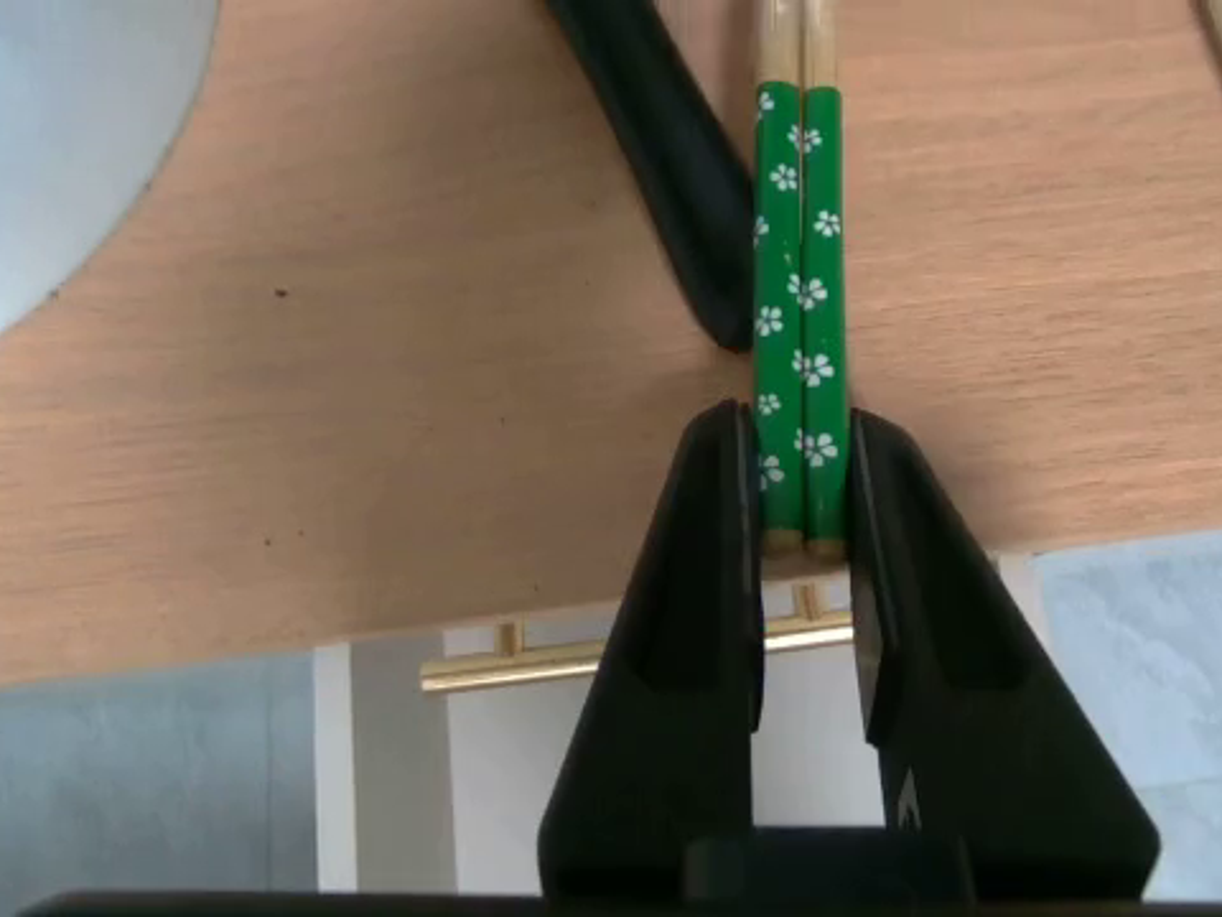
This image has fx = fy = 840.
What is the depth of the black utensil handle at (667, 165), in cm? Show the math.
Real size ≈ 1.6 cm
Endpoints: (636, 180), (726, 139)
Apparent size = √((726 - 636)² + (180 - 139)²) = 99 px
Depth = focal length × real size / apparent size = 840 × 1.6 / 99 = 13.6 cm
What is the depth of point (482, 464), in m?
0.129
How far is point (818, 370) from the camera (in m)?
0.118
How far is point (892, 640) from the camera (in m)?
0.084
